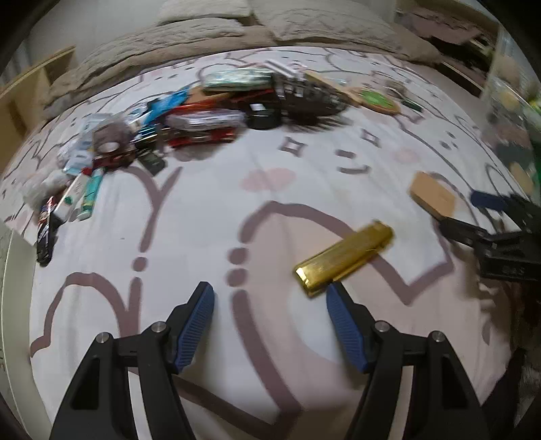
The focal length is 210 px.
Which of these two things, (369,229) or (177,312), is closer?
(177,312)

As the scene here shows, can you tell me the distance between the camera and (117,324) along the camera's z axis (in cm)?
10.5

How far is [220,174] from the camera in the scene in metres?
0.175

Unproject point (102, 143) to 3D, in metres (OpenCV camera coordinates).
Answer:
(-0.201, -0.108, 0.175)

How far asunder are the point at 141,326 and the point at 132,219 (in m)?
0.093

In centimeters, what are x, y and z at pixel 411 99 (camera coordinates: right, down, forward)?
(31.8, -29.4, 30.7)

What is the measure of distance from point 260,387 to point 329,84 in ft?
1.166

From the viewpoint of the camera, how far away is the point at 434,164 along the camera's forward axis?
0.609ft

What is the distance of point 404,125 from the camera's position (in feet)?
0.769

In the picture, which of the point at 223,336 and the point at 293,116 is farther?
the point at 293,116

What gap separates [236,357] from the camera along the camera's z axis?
0.100 metres

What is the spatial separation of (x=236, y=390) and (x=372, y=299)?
98 millimetres

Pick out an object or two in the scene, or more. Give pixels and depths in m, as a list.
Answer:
- gold bar (343, 261): 0.122 m
- bedspread (189, 217): 0.151 m

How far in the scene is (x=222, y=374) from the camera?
3.71 inches

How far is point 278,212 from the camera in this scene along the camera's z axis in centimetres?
15.0

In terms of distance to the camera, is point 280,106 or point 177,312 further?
point 280,106

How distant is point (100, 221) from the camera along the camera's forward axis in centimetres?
15.4
